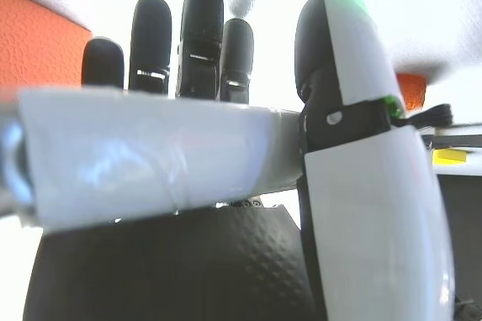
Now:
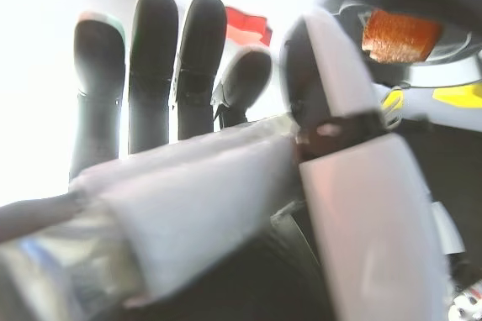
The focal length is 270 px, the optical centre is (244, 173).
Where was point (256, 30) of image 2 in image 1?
hidden
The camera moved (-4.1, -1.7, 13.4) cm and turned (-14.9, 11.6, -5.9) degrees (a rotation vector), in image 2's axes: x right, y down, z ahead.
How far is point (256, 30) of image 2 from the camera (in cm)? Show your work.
In image 1: hidden, so can't triangulate
Depth by eye ≈ 25.3 cm
